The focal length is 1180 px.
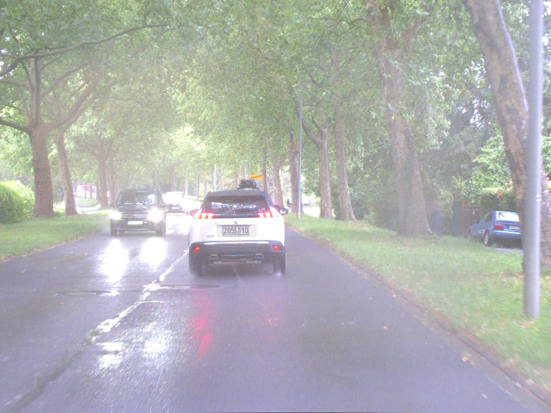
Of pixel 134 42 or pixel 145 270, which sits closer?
pixel 145 270

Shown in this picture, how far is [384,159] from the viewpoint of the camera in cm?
6502

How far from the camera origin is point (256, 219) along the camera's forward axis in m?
20.6

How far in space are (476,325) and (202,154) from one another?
9.17 m

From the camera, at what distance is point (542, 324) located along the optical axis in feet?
40.5

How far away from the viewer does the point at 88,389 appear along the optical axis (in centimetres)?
916

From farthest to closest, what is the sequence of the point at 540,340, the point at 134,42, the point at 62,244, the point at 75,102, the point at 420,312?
the point at 75,102 > the point at 134,42 > the point at 62,244 > the point at 420,312 > the point at 540,340

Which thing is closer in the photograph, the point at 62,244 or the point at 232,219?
the point at 232,219

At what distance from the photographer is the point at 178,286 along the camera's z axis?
20.6 metres

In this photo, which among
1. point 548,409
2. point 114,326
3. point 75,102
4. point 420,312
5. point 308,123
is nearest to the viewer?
point 548,409

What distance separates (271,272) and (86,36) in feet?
89.7

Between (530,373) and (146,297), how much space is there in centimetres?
830

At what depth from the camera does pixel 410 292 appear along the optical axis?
56.6ft

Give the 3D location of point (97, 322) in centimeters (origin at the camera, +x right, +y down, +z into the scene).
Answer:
(-208, 134, 1378)

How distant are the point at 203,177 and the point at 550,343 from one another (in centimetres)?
1089

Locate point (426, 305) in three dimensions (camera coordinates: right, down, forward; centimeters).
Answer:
(200, 129, 1554)

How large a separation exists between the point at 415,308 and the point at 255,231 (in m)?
5.80

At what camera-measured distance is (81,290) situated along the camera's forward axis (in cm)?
1827

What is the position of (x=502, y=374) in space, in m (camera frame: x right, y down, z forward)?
(1.90, 1.40, 9.83)

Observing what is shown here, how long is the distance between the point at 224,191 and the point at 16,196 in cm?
5168

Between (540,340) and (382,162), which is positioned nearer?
(540,340)

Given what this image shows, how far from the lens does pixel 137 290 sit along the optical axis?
18.1m

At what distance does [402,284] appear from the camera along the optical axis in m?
18.3
